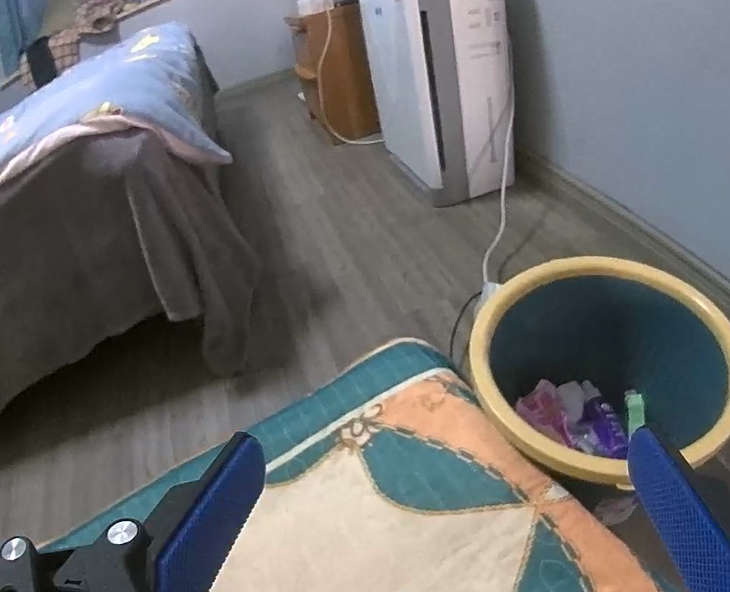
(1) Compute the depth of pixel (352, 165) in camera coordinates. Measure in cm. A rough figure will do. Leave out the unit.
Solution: 142
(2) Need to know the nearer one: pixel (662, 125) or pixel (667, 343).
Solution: pixel (667, 343)
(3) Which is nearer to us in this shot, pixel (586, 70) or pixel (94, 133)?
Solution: pixel (94, 133)
